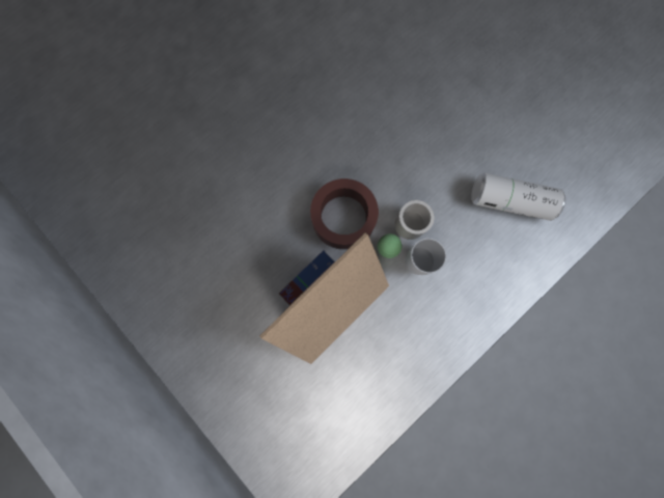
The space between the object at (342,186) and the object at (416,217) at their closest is 3cm.
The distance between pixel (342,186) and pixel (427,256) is 18cm.
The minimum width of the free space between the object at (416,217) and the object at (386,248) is 1cm.
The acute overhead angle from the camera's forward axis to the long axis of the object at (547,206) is 77 degrees.
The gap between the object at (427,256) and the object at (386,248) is 1cm.
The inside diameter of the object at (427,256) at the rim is 5cm.
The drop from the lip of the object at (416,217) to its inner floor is 5cm.
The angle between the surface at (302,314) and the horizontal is 67 degrees.
